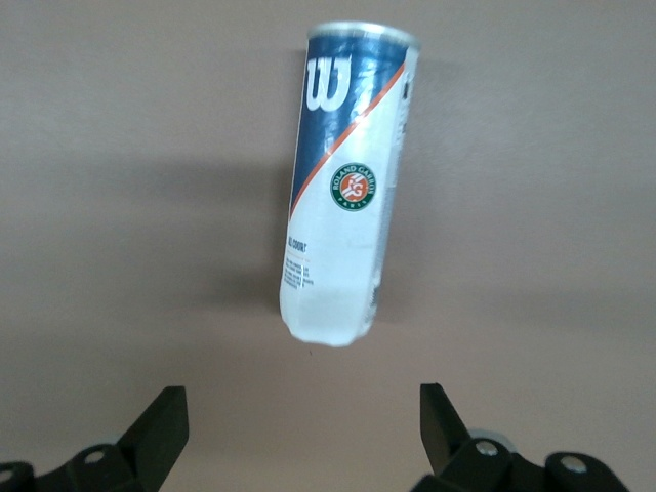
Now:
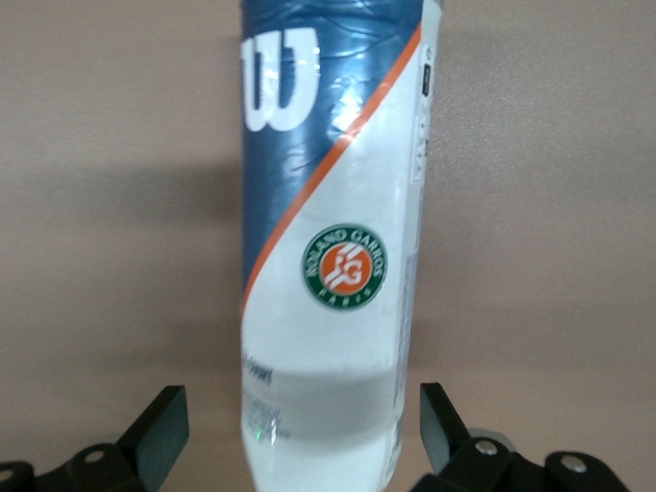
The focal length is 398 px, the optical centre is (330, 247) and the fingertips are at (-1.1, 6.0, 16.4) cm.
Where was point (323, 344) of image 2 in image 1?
[337, 228]
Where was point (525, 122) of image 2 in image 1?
[471, 119]
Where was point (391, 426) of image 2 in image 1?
[370, 287]
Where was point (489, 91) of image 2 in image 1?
[450, 99]
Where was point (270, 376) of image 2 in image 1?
[305, 247]
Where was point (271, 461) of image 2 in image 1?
[299, 297]
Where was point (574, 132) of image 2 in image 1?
[502, 129]
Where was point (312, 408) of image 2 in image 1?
[327, 266]
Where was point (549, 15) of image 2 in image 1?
[490, 56]
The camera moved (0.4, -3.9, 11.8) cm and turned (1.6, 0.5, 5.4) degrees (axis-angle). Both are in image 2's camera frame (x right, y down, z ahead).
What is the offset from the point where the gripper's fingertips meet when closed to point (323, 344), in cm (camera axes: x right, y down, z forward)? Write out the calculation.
Same point in image 1: (337, 228)
Lens distortion: small
Without the rotation = (337, 228) rotated by (-1.6, -0.5, -5.4) degrees = (332, 239)
Disparity in y = 239 - 344 = -105 px
Pixels from centre = 239 - 247 = -8 px
Depth = (focal length × move down - pixels from centre × move ahead) / disparity = (398 × (-3.9) - (-8) × 11.8) / (-105) = (-1552.2 - (-94.4)) / (-105) = -1457.8 / (-105) = 13.9 cm
Right of the camera = (x - centre x) × depth / focal length = (323 - 330) × 13.9 / 398 = -0.2 cm
Down from the camera = (y - centre y) × depth / focal length = (344 - 247) × 13.9 / 398 = 3.4 cm
From the fingertips = (right, down, depth) - fingertips = (-0.2, 3.4, 13.9) - (-1.1, 6.0, 16.4) = (0.9, -2.6, -2.5) cm
Between the fingers? no
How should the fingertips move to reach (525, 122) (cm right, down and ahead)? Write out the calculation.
Same point in image 1: (471, 119)
Lens distortion: small
Without the rotation = (471, 119) rotated by (-1.6, -0.5, -5.4) degrees = (454, 119)
Disparity in x = 454 - 525 = -71 px
Pixels from centre = 454 - 330 = 124 px
Depth = (focal length × move right - pixels from centre × move ahead) / disparity = (398 × 0.4 - 124 × 11.8) / (-71) = (159.2 - 1463.2) / (-71) = -1304 / (-71) = 18.4 cm
Right of the camera = (x - centre x) × depth / focal length = (525 - 330) × 18.4 / 398 = 9.0 cm
Down from the camera = (y - centre y) × depth / focal length = (122 - 247) × 18.4 / 398 = -5.8 cm
From the fingertips = (right, down, depth) - fingertips = (9.0, -5.8, 18.4) - (-1.1, 6.0, 16.4) = (10.1, -11.8, 2.0) cm
Between the fingers? no
